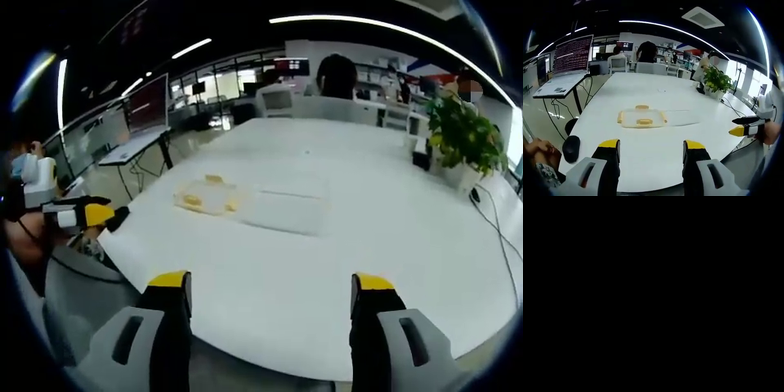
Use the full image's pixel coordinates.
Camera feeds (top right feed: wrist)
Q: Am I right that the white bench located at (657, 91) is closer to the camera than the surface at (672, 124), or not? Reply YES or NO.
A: NO
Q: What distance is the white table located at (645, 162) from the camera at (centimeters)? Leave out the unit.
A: 19.4
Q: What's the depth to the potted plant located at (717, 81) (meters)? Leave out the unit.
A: 0.664
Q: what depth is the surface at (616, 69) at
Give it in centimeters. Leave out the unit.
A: 213.3
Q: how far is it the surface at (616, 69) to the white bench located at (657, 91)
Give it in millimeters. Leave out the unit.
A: 1980
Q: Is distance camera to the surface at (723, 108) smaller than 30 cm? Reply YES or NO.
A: NO
